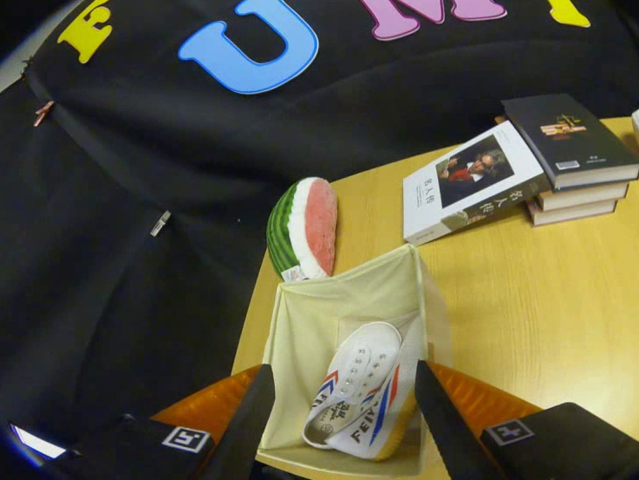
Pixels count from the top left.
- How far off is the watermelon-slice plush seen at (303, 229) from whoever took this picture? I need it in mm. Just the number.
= 555
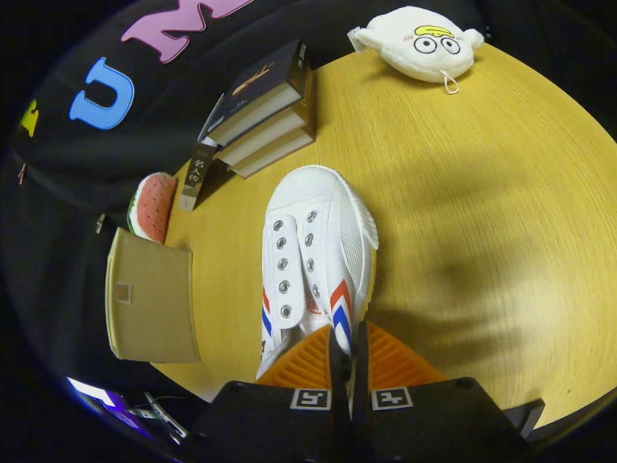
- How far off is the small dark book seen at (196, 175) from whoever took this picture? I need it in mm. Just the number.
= 432
